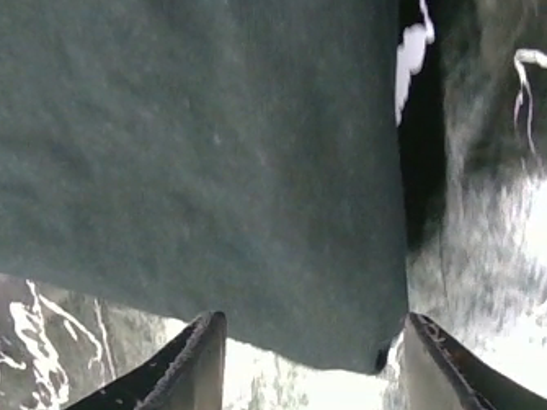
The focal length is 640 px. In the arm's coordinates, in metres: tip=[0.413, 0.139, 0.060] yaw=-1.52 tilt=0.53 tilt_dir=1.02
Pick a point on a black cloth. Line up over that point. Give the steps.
Black cloth: pixel (93, 67)
Going straight down, the gripper lands at: (356, 263)
Gap right in the picture ≈ -0.080 m
Gap up in the picture ≈ 0.042 m
Picture right, in the arm's axes = (cos(yaw), sin(yaw)) = (cos(-1.52), sin(-1.52)) = (0.051, -0.999)
Picture up, in the arm's axes = (-sin(yaw), cos(yaw)) = (0.999, 0.051)
Move = gap right * picture right + gap up * picture up = -0.080 * (0.051, -0.999) + 0.042 * (0.999, 0.051) = (0.038, 0.082) m
Goal = tip + move = (0.413, 0.139) + (0.038, 0.082) = (0.451, 0.221) m
Length of the move = sqrt(0.038^2 + 0.082^2) = 0.090 m
Lined up to begin with (within 0.02 m)? 0.090 >= 0.02, so no
